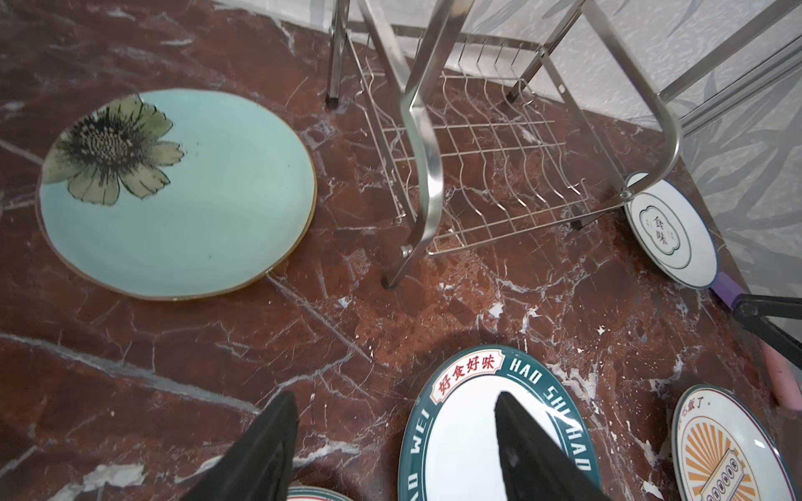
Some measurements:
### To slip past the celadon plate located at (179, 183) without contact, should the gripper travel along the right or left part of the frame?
Right

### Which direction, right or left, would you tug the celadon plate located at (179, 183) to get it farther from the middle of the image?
Left

